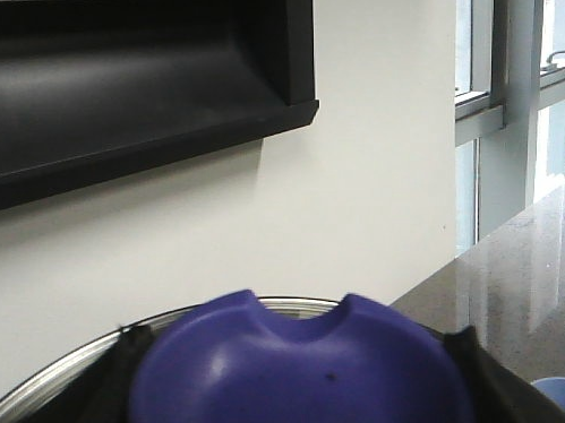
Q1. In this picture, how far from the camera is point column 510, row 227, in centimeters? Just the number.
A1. 99.1

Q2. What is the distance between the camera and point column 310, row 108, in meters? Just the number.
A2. 0.495

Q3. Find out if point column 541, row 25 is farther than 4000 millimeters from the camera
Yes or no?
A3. No

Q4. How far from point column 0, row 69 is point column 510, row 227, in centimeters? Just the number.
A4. 87.2

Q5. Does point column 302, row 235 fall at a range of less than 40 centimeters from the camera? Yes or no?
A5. No

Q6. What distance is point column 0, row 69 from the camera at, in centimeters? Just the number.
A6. 35.3

